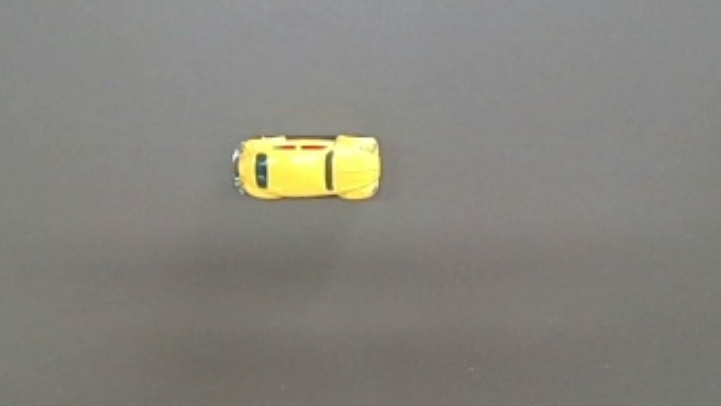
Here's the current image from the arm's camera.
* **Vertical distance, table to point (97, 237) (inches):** 0
